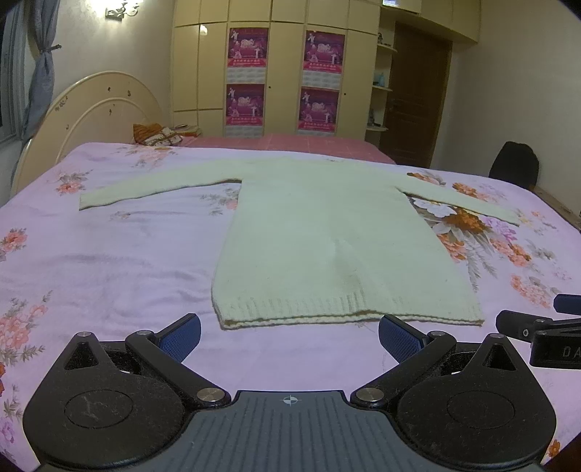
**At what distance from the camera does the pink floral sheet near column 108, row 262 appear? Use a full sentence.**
The pink floral sheet near column 108, row 262 has a depth from the camera of 33.6 centimeters.

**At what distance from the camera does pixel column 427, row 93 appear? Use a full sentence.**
Pixel column 427, row 93 has a depth from the camera of 276.3 centimeters.

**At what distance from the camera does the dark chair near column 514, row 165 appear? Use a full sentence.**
The dark chair near column 514, row 165 has a depth from the camera of 179.0 centimeters.

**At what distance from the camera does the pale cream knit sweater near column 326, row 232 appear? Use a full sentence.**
The pale cream knit sweater near column 326, row 232 has a depth from the camera of 42.9 centimeters.

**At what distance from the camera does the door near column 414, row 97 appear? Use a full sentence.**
The door near column 414, row 97 has a depth from the camera of 280.6 centimeters.

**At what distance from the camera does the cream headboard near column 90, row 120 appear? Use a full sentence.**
The cream headboard near column 90, row 120 has a depth from the camera of 112.7 centimeters.

